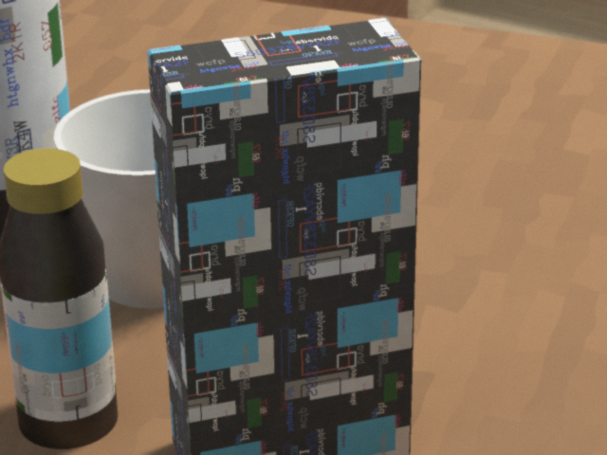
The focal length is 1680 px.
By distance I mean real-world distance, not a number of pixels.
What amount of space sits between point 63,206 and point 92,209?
0.113m

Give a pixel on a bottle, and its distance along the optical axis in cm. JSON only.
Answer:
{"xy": [56, 304], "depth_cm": 66.9}

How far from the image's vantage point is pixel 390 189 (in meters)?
0.631

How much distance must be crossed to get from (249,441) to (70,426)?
0.267 feet

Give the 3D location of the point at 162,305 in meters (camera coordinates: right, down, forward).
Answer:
(-0.067, 0.037, 0.797)

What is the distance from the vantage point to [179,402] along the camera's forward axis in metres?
0.674

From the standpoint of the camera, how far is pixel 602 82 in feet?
3.281

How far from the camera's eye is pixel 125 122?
819 millimetres

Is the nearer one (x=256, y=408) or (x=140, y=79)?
(x=256, y=408)

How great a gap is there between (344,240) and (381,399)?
0.264ft

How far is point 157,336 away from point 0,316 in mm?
78

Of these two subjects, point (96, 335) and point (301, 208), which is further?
point (96, 335)

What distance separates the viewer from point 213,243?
2.035 ft

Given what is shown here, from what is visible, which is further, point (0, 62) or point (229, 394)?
point (0, 62)

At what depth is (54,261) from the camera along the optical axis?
66.1cm

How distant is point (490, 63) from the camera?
1025 millimetres

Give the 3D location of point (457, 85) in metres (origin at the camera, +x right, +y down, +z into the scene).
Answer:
(0.092, -0.084, 0.999)

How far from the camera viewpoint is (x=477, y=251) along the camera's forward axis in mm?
839
